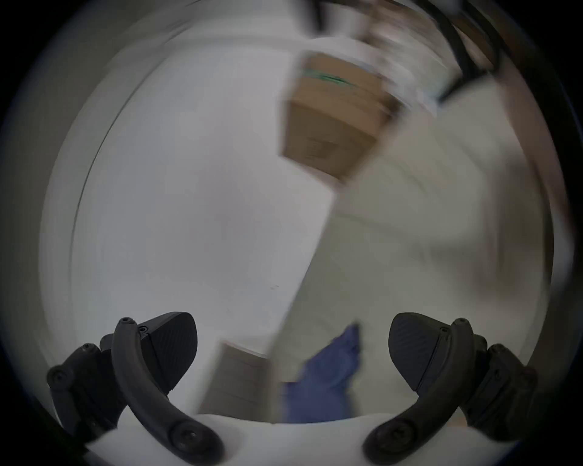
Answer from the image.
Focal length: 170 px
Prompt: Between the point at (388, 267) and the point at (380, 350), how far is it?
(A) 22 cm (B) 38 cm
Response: (A) 22 cm

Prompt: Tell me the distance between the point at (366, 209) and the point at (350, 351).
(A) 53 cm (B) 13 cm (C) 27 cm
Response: (A) 53 cm

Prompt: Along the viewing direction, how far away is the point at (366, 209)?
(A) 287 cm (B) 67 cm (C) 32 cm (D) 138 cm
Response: (B) 67 cm

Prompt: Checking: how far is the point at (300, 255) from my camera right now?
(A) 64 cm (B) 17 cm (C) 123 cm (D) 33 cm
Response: (C) 123 cm

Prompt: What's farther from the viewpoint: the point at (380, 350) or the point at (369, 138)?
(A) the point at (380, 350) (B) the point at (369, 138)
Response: (B) the point at (369, 138)

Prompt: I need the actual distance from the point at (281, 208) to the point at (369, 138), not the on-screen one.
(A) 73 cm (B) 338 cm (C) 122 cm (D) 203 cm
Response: (A) 73 cm

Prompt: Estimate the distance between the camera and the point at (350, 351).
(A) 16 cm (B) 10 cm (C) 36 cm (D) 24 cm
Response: (C) 36 cm

